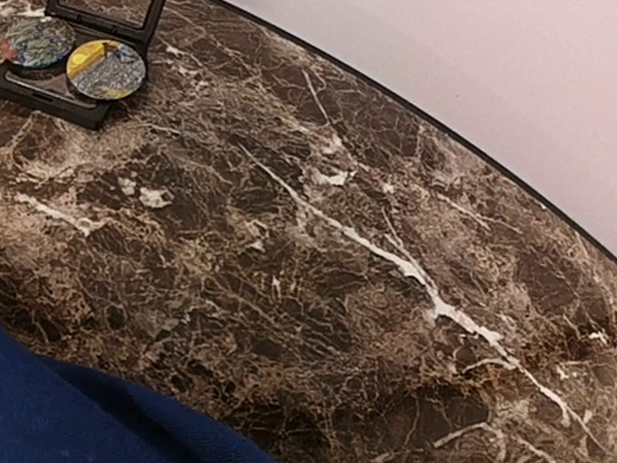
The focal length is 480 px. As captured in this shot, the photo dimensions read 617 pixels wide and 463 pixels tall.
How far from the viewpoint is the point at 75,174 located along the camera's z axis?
0.699 ft

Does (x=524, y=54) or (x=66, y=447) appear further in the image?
(x=524, y=54)

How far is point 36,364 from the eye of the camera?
14.2 centimetres

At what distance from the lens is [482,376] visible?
261mm

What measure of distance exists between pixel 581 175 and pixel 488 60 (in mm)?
140

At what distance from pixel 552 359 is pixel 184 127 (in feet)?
0.926

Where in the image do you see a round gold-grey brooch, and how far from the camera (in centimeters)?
(106, 68), 23.0 centimeters

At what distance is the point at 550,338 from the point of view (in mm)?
304

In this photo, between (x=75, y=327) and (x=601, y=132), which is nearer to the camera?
(x=75, y=327)

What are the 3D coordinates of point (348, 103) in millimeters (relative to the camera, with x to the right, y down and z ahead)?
(28, -87, 318)

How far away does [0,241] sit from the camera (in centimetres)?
18.3

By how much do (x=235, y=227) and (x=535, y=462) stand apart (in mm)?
231

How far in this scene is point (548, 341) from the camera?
0.986 feet

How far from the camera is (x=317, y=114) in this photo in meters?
0.300

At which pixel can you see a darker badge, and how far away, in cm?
(40,42), 22.1 cm

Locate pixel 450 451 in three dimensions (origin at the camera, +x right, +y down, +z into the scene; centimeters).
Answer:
(7.9, 11.6, 23.0)

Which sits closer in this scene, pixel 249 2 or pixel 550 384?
pixel 550 384

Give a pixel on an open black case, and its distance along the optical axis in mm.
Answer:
(54, 81), 218 mm

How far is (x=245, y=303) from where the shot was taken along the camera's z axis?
0.221 meters

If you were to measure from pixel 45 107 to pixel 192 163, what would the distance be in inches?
3.37
